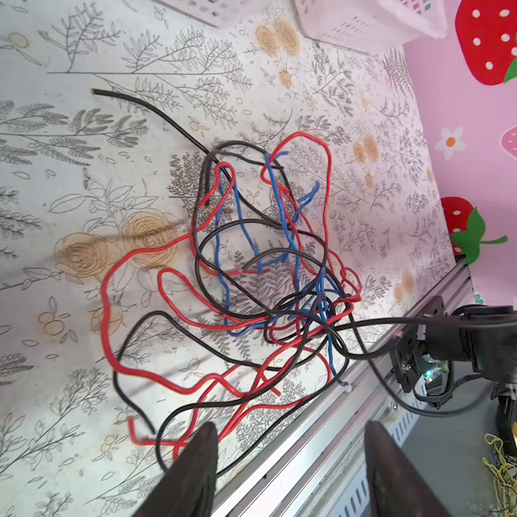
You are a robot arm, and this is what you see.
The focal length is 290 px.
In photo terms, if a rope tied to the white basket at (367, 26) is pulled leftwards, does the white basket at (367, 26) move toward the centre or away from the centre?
toward the centre

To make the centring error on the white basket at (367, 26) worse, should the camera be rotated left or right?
left

